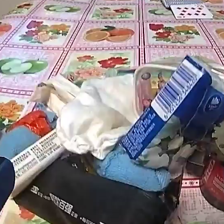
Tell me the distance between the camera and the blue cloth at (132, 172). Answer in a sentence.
The picture puts the blue cloth at (132, 172) at a depth of 15.7 centimetres.
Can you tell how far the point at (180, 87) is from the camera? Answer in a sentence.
From the viewpoint of this photo, the point at (180, 87) is 13.6 centimetres away.
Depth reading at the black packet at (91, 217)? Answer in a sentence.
The distance between the lens and the black packet at (91, 217) is 12.2 centimetres.
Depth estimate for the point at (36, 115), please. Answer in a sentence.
The estimated depth of the point at (36, 115) from the camera is 21.6 centimetres.
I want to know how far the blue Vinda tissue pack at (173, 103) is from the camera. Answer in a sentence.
The depth of the blue Vinda tissue pack at (173, 103) is 13.8 centimetres.
